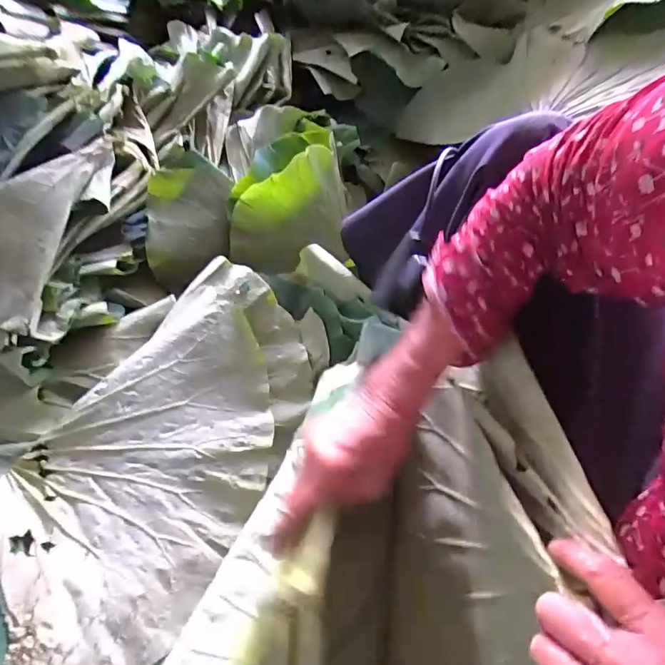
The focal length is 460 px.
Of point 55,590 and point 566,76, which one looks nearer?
point 55,590

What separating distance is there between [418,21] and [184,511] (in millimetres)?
917

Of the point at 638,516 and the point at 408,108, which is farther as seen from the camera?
the point at 408,108

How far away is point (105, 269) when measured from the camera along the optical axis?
1.999 feet

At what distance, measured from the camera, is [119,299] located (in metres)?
0.65

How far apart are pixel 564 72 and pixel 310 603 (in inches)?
33.27

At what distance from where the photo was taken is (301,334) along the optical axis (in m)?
0.64

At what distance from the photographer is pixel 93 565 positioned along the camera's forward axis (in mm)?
458

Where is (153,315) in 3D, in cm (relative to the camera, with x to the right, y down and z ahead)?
(-24.1, -2.4, 61.6)

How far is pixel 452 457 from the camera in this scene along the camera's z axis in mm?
406

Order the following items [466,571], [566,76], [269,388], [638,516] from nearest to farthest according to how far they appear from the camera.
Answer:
[638,516] < [466,571] < [269,388] < [566,76]

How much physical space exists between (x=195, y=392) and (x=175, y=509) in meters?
0.13

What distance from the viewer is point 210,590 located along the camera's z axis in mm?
465

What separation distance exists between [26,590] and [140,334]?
11.78 inches

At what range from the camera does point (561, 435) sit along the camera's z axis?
1.007ft

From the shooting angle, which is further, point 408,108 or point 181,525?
point 408,108

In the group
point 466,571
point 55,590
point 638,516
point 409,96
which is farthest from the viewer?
point 409,96

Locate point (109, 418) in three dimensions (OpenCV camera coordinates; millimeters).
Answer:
(-255, 98, 524)

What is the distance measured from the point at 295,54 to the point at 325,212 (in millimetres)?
486

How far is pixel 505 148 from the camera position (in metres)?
0.43

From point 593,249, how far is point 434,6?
0.91 m

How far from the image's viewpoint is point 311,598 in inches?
11.54

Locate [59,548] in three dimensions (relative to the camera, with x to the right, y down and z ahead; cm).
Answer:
(-27.4, 21.7, 45.9)
